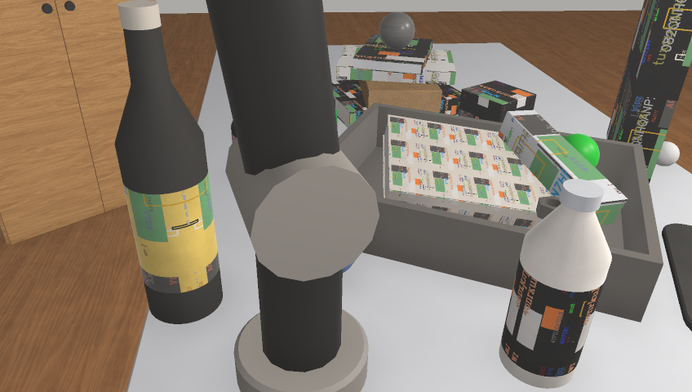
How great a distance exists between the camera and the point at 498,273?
0.60m

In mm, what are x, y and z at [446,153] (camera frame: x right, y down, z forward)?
(130, -54, 701)

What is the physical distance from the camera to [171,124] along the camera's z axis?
1.492 feet

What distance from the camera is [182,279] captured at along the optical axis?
51.8cm

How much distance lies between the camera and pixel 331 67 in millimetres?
1305

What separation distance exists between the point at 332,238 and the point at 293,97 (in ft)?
0.33

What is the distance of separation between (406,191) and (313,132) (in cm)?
30.4

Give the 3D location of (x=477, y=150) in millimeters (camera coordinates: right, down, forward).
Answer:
(174, -60, 717)

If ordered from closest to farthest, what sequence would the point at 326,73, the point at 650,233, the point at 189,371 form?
the point at 326,73 < the point at 189,371 < the point at 650,233

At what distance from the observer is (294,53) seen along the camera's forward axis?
31.7 cm

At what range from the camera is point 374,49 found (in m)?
1.02

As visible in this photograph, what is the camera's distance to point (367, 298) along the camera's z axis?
0.58 metres

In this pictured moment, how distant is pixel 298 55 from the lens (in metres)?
0.32

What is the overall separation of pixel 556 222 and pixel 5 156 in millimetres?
1637

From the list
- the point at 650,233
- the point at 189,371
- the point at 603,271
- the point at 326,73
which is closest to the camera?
the point at 326,73

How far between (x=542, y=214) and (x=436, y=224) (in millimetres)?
129

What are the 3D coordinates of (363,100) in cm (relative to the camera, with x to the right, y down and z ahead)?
(3.3, -17.7, 100.9)

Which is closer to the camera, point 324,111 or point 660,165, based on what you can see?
point 324,111

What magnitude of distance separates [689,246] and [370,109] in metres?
0.47

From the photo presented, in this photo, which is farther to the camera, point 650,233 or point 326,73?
point 650,233

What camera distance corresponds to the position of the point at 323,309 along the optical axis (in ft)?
1.39

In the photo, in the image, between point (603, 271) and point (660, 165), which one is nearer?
point (603, 271)

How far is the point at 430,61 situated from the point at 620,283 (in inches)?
23.37
